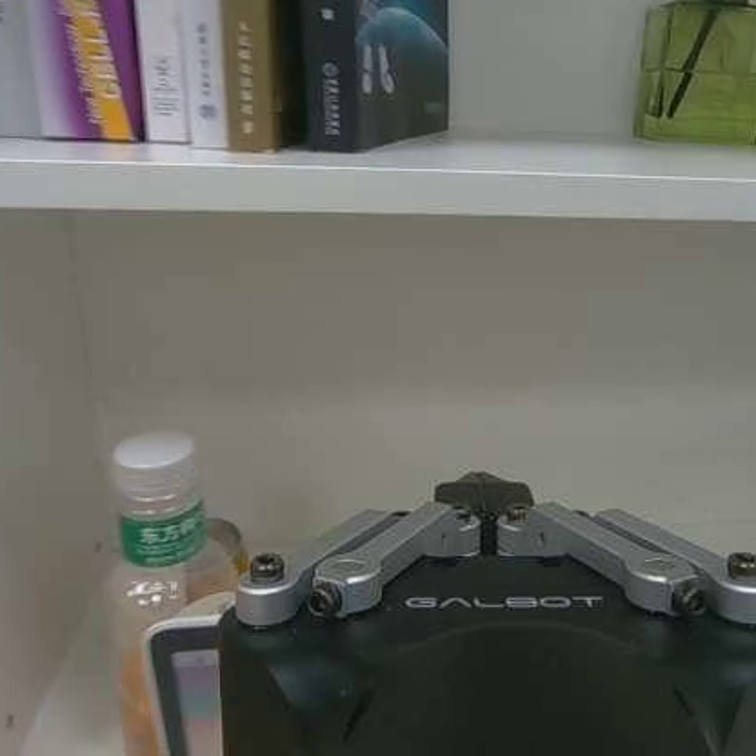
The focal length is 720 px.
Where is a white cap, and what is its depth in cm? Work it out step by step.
Position in the image: (153, 464)
Edge pixels: (112, 468), (194, 462)
Size in the image = sqrt((194 - 112)**2 + (468 - 462)**2) = 82 px
Actual size ~ 3.5 cm
Depth = focal length * actual size / size in the image = 720 * 3.5 / 82 = 30.7 cm
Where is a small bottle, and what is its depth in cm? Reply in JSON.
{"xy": [718, 55], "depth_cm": 45.9}
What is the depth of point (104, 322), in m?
0.504
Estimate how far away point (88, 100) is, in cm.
30.3
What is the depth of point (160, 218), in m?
0.484
